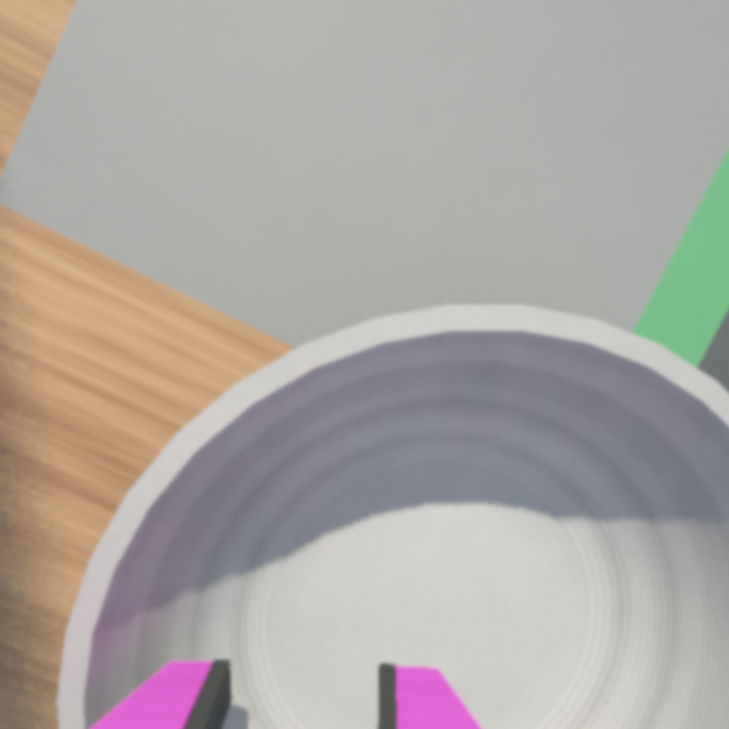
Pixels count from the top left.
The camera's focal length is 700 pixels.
Now find how far the spot at <160, 193> is from the bowl near <491, 566>. (Unit: mm)
79
Distance of the bowl near <491, 566> from the lens (mm)?
113
Is it more than 300 mm from the camera to the spot at <728, 283>? Write 1 for yes and 0 for no.
0
From the camera, how far is the spot at <590, 17> (mm)?
113
the camera and the spot at <78, 434> less than 50 mm apart? Write 1 for yes and 0 for no.
0
Give me the direct distance from the spot at <13, 245> to the spot at <590, 17>. (Unit: mm)
95
Find the depth of the spot at <15, 625>. (Unit: mm)
109
Report the depth value at the spot at <439, 19>. (Unit: mm)
110
